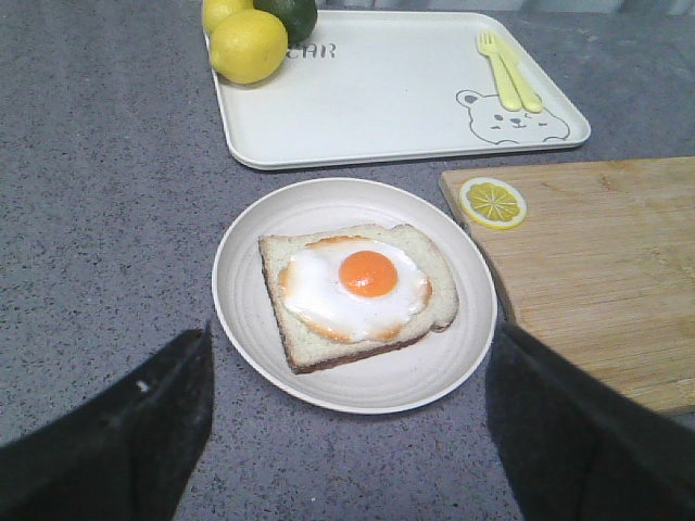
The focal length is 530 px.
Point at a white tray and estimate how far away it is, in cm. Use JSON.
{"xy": [384, 86], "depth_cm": 58.8}
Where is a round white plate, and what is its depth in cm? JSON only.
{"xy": [406, 379], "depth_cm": 35.1}
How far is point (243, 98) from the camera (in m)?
0.526
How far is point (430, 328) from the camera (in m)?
0.369
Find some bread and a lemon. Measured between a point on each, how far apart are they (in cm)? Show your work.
Bread: pixel (310, 352), depth ≈ 33.8 cm
Lemon: pixel (493, 203), depth ≈ 46.3 cm
Offset in the image plane ≈ 18.2 cm
Depth offset = 46.3 - 33.8 = 12.5 cm
Distance = √(offset in the image plane² + depth offset²) = √(18.2² + 12.5²) = 22.1 cm
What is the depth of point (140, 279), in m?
0.374
